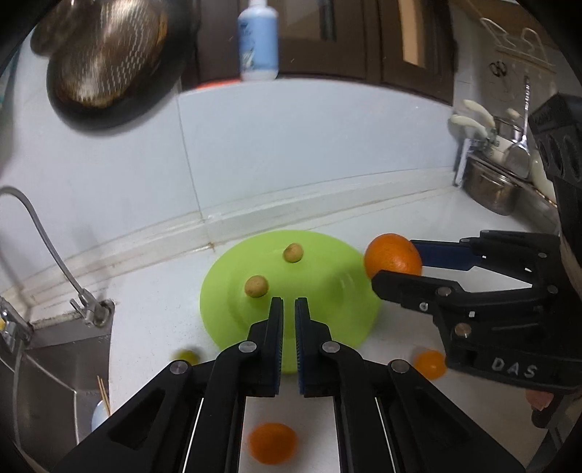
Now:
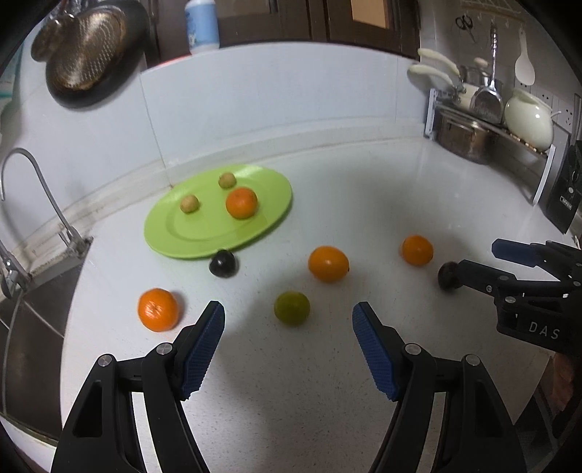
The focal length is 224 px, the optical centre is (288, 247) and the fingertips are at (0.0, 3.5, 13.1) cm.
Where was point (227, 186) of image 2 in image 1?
[294, 260]
